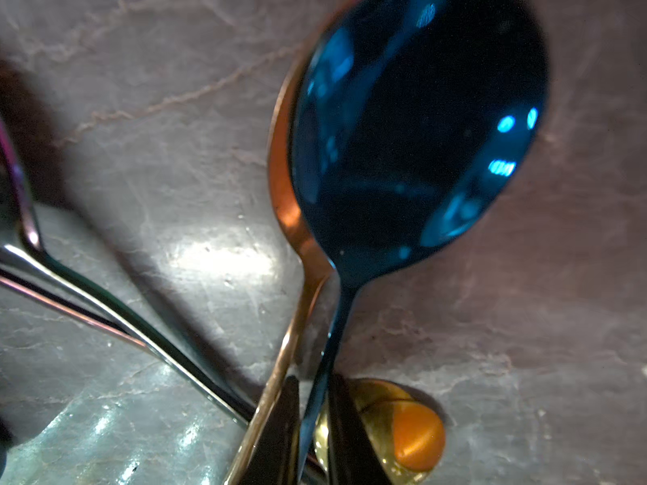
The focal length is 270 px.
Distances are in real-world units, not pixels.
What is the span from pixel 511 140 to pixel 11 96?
0.381 feet

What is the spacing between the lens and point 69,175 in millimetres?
70

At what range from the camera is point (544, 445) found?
0.357 ft

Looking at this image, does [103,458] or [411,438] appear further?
[103,458]

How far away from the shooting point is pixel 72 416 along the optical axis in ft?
0.417

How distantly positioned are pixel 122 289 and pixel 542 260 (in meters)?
0.124

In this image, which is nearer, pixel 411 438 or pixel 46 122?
pixel 46 122

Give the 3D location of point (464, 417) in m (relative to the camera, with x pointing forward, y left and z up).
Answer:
(0.104, -0.052, -0.060)

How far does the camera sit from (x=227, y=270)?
0.263 feet

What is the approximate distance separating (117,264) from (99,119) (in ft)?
0.134

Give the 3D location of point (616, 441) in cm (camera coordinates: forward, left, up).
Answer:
(10.4, -10.5, -6.7)

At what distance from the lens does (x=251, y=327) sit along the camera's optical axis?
0.297 ft

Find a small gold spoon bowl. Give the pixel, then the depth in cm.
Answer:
(411, 433), 9.9 cm

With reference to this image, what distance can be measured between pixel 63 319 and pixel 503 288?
0.147 metres

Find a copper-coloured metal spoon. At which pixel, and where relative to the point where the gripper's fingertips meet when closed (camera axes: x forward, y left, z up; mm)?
(285, 180), offset (-31, 6, 63)

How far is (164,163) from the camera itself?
0.219ft

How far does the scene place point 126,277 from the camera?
8.4cm

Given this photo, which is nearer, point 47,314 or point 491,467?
point 47,314

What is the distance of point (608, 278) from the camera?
74 mm

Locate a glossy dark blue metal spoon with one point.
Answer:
(411, 139)
